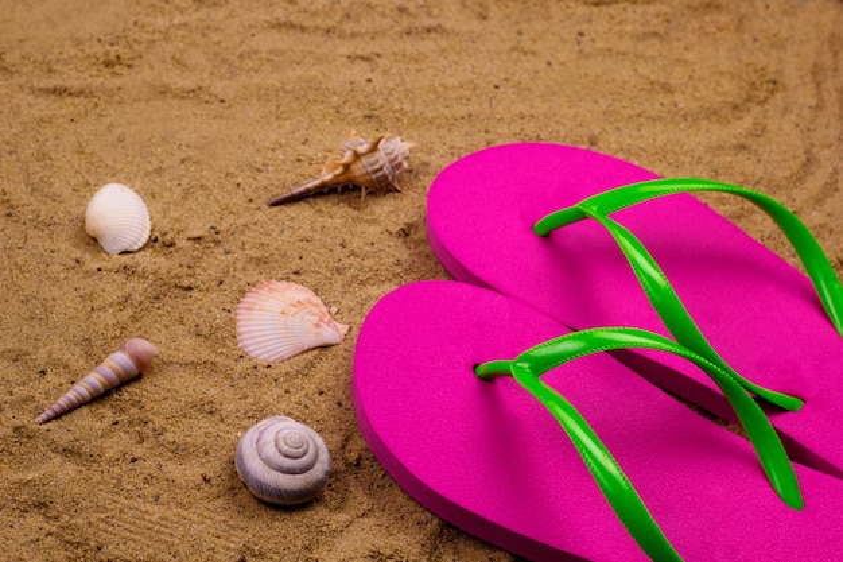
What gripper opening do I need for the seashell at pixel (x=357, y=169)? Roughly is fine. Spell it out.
Twenty-three millimetres.
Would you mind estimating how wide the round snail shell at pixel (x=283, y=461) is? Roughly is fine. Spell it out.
Thirty-one millimetres.
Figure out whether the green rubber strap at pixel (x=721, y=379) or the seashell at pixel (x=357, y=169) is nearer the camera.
The green rubber strap.
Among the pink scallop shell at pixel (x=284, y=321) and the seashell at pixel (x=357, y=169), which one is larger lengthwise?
The seashell.
